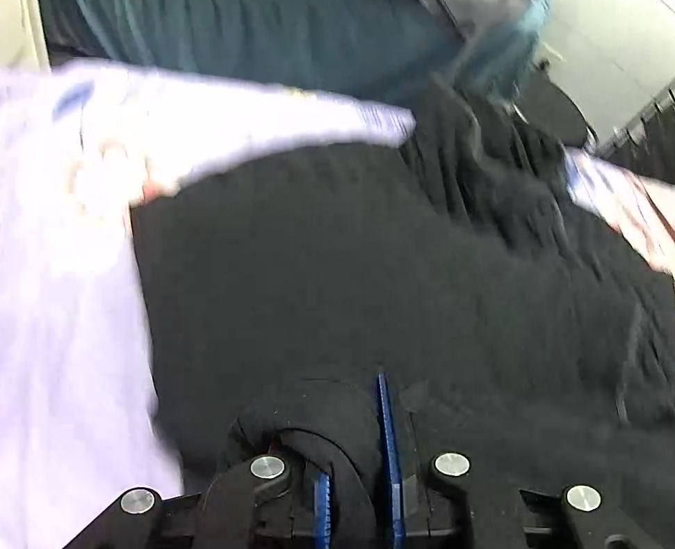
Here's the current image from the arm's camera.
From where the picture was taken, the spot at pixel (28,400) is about 23 cm away.
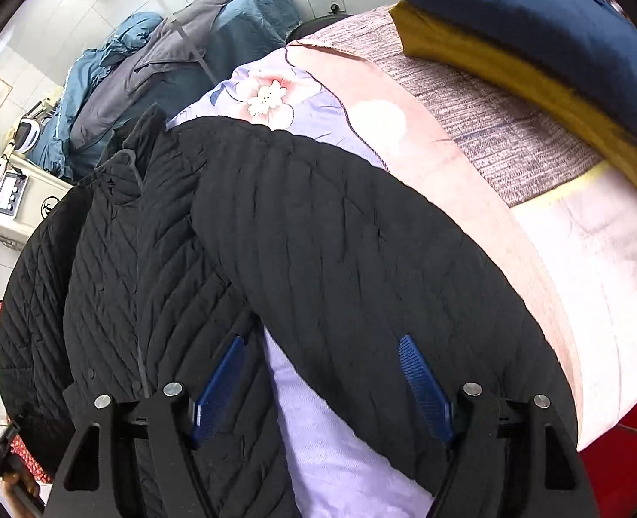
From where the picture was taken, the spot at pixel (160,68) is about 53 cm away.
